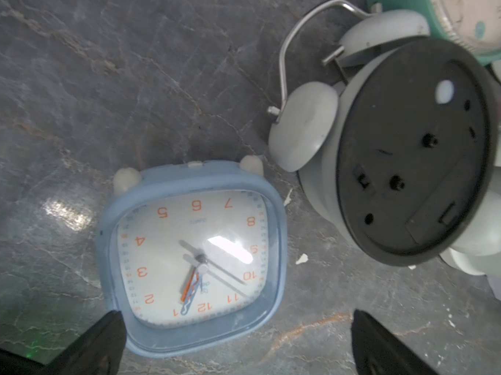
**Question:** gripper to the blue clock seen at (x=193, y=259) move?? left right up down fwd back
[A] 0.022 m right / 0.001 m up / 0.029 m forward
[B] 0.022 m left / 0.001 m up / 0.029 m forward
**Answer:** B

